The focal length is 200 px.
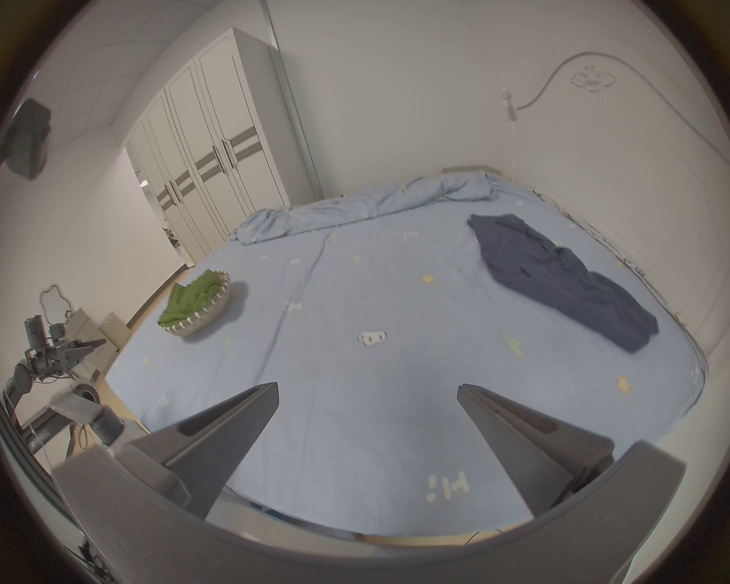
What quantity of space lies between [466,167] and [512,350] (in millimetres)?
1812

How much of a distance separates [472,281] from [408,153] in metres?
1.581

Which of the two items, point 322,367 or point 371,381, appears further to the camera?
point 322,367

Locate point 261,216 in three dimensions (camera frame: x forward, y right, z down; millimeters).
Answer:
(1128, -666, -483)

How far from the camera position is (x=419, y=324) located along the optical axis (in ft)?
1.154

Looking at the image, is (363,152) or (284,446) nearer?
(284,446)

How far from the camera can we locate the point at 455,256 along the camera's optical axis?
0.490m

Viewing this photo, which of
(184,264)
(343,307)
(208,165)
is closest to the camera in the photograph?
(343,307)

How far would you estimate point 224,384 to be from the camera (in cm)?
32.5

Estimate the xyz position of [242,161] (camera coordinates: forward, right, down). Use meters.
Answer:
(1.148, -0.913, -0.972)

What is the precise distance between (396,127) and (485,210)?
123.5 centimetres

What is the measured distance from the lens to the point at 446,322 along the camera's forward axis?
0.340 metres

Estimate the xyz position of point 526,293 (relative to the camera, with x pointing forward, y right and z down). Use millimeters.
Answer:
(332, 332, 3)

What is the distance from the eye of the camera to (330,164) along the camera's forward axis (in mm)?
1589

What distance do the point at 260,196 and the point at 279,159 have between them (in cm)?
32.9

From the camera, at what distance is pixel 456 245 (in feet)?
1.731

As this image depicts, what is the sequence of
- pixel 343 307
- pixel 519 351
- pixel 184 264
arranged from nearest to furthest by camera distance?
pixel 519 351
pixel 343 307
pixel 184 264

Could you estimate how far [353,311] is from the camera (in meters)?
0.416

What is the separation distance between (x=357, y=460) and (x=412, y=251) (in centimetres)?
50.0

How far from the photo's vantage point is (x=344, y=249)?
0.648 m

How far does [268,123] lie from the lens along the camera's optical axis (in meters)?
1.048

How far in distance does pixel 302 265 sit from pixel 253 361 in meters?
0.355

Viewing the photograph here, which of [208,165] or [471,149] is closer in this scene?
[208,165]
